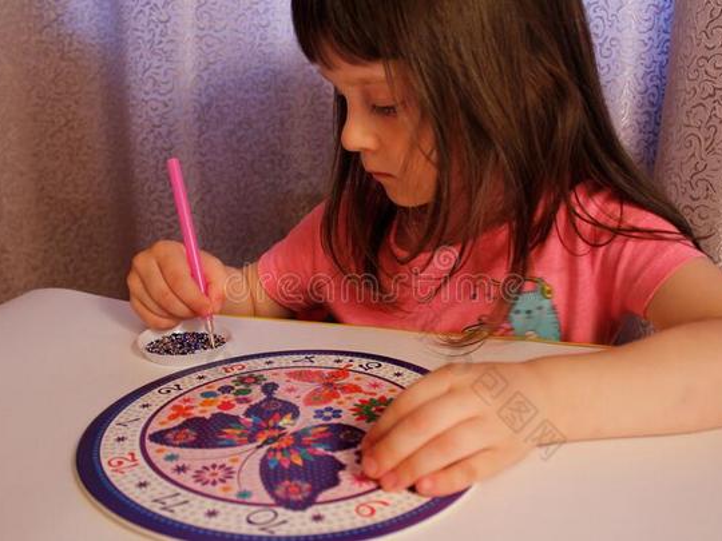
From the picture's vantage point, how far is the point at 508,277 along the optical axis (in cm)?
82

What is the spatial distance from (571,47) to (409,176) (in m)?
0.21

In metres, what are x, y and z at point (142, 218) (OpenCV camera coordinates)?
(-0.38, -0.09, 1.27)

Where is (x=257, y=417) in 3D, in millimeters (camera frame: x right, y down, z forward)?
(-72, 102, 511)

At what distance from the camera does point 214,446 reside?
47 cm

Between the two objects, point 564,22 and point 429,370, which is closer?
point 429,370

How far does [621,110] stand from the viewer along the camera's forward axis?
100 cm

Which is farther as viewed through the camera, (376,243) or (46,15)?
(46,15)

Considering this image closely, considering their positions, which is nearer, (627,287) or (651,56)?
(627,287)

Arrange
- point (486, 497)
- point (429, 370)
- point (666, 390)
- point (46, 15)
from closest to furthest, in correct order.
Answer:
point (486, 497), point (666, 390), point (429, 370), point (46, 15)

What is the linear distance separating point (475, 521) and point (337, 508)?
0.25 ft

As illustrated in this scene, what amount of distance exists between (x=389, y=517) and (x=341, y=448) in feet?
0.26

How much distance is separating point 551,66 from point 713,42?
320 millimetres

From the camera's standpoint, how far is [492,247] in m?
0.84

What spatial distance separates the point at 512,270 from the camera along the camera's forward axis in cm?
81

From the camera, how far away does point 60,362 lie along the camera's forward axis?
0.62 m

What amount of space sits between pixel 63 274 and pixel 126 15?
49 cm

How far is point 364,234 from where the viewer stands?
90 centimetres

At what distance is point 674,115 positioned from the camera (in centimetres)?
95

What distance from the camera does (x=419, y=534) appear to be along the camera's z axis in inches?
15.1

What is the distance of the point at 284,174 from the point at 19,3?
53cm

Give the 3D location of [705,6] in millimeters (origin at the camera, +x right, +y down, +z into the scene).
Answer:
(422, -324, 892)

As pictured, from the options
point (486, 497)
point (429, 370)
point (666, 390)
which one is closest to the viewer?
point (486, 497)
